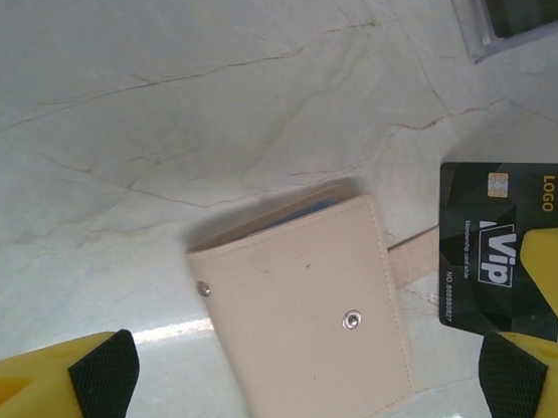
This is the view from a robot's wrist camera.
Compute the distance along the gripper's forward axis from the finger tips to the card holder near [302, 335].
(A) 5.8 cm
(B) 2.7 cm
(A) 5.8 cm
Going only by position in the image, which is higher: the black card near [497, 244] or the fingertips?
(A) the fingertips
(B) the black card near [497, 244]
(B) the black card near [497, 244]
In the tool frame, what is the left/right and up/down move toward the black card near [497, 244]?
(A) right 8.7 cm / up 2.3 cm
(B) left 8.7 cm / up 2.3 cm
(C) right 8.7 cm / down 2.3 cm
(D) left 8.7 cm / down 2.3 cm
(C) right 8.7 cm / down 2.3 cm
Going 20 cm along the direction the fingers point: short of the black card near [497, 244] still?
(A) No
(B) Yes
(A) No
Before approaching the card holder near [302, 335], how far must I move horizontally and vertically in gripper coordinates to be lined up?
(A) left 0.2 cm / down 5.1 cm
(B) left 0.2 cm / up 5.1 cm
(A) left 0.2 cm / down 5.1 cm
